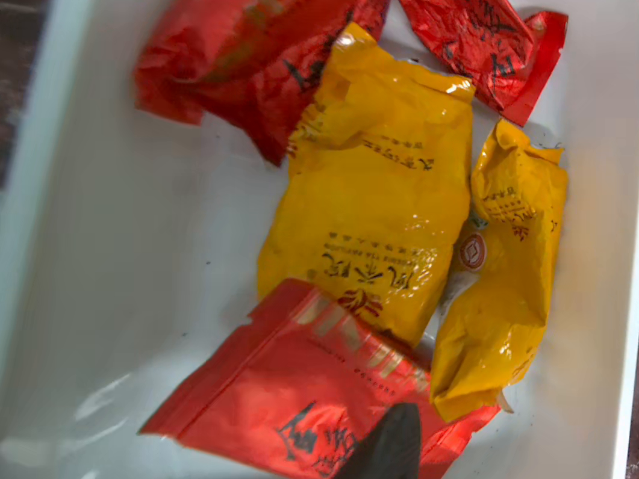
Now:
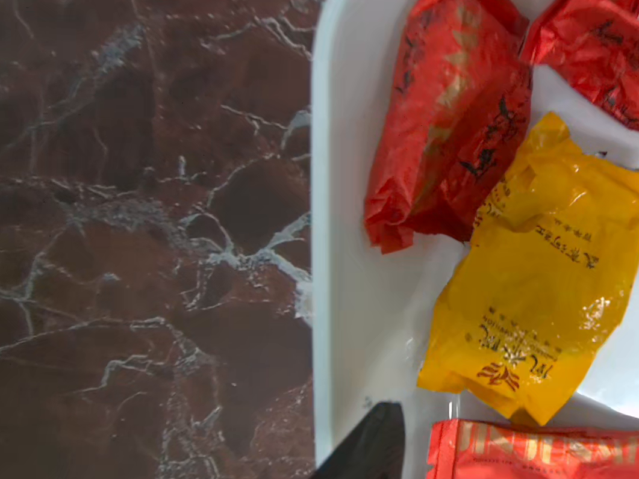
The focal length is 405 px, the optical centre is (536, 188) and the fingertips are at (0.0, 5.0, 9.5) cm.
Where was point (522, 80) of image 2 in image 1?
[375, 2]
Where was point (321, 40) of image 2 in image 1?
out of view
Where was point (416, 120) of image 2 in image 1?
out of view
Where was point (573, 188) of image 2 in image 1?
[394, 99]
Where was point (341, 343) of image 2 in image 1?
[56, 207]
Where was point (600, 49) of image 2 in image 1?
out of view
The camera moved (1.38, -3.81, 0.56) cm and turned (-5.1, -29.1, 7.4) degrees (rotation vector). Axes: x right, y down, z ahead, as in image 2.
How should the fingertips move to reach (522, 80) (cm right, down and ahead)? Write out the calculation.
Match in image 1: (375, 2)
Lens distortion: small
Without the rotation = (375, 2) rotated by (5.1, 29.1, -7.4) degrees = (562, -18)
Parallax in y = -18 − 80 = -98 px
Pixels from centre = -18 − 188 = -206 px
Depth = (focal length × move down − pixels from centre × move ahead) ÷ parallax = (405 × (-3.81) − (-206) × 0.56) ÷ (-98) = (-1543.05 − (-115.36)) ÷ (-98) = -1427.69 ÷ (-98) = 14.6 cm
Right of the camera ≈ -0.5 cm
Down from the camera ≈ -3.6 cm
From the fingertips = (right, down, depth) − fingertips = (-0.5, -3.6, 14.6) − (0.0, 5.0, 9.5) = (-0.5, -8.6, 5.1) cm
Would the fingertips close on that exact spot? no
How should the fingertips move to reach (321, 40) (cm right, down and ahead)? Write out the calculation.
Match in image 1: out of view, so can't triangulate
Estimated depth ≈ 11.9 cm
Right of the camera ≈ -6.3 cm
Down from the camera ≈ -4.1 cm
From the fingertips = (right, down, depth) − fingertips = (-6.3, -4.1, 11.9) − (0.0, 5.0, 9.5) = (-6.3, -9.1, 2.4) cm
Would the fingertips close on that exact spot? no
